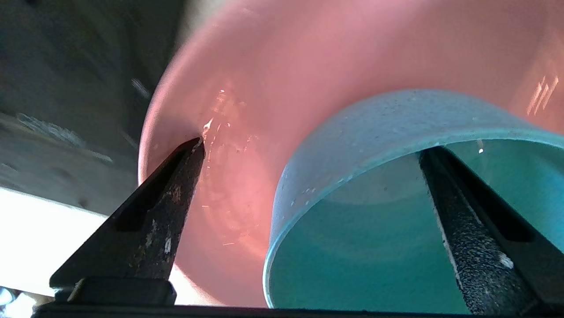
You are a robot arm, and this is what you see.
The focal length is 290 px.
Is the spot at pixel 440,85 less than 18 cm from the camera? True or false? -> True.
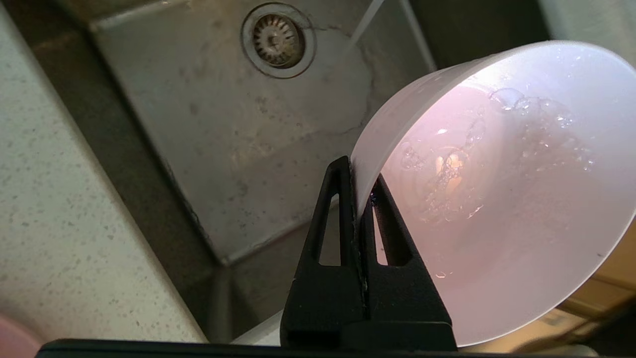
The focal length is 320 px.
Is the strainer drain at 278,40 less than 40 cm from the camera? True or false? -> False.
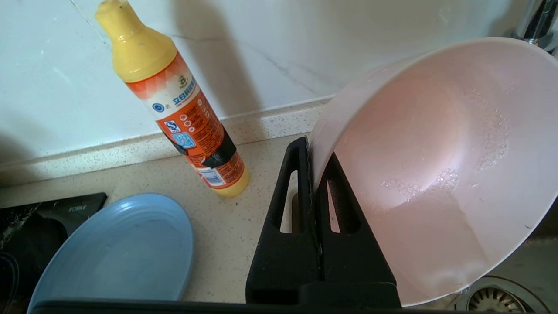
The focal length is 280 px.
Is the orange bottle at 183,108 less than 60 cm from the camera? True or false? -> True.
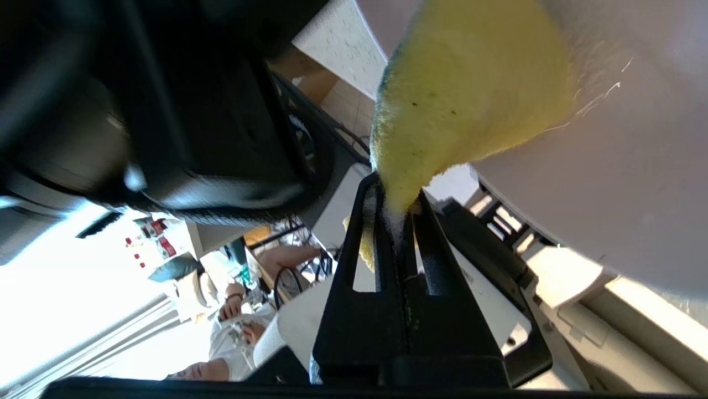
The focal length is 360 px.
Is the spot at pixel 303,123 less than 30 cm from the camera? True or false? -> False.
